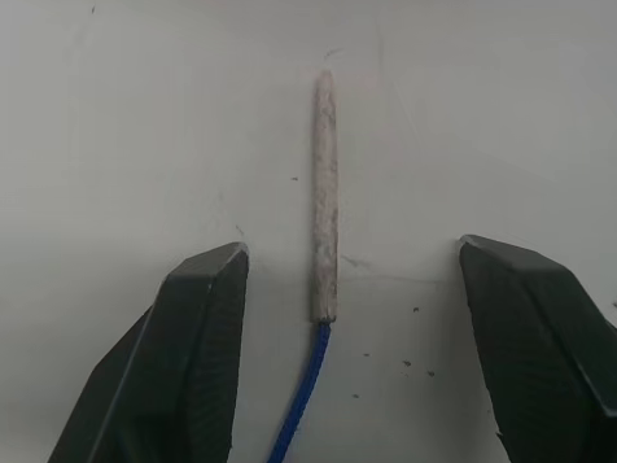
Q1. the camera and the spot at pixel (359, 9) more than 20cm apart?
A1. No

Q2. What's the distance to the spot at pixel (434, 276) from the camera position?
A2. 10.4cm

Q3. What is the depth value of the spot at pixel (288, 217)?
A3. 10.7cm

